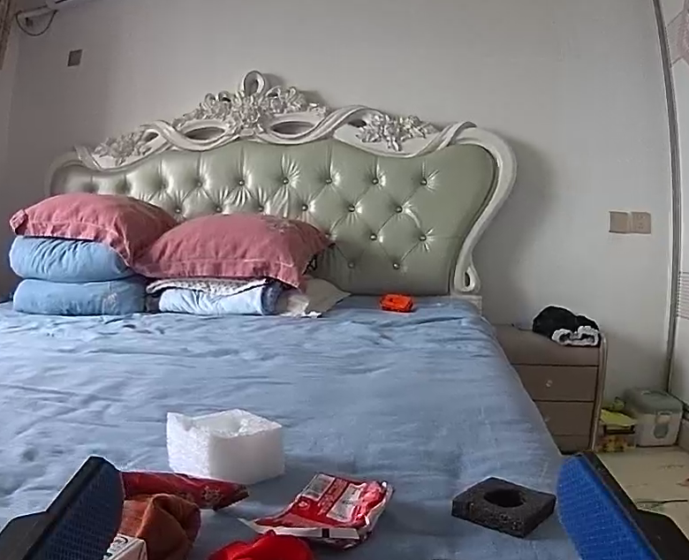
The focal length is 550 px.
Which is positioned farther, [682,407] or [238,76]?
[238,76]

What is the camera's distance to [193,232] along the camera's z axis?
1.832 metres

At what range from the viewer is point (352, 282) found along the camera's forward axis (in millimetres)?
2124

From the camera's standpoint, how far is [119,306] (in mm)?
1767

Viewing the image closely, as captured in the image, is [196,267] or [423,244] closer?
[196,267]

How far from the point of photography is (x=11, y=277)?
2464 millimetres

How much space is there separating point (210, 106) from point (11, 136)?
4.053ft

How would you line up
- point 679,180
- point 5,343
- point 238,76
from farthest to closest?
point 238,76 > point 679,180 > point 5,343

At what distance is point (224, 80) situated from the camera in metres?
2.305

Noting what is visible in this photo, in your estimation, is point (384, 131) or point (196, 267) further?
point (384, 131)

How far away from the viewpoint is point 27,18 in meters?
2.418

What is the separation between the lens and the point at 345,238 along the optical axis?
6.998ft

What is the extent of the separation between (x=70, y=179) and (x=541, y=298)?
221.6 centimetres

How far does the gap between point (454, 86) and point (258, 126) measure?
2.770 ft

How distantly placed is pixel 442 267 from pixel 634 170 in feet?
3.128

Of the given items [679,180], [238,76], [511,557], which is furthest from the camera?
[238,76]

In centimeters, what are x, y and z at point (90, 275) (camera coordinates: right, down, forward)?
(-89.9, -2.5, 178.1)

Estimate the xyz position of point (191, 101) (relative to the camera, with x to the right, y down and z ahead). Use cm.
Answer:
(-69.6, -82.5, 232.9)

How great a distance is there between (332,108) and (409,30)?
490mm

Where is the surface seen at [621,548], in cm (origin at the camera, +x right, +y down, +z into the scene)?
(5.2, 4.9, 8.2)

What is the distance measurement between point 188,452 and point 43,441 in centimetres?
22.2

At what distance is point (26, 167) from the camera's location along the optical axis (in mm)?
2460

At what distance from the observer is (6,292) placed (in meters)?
2.417
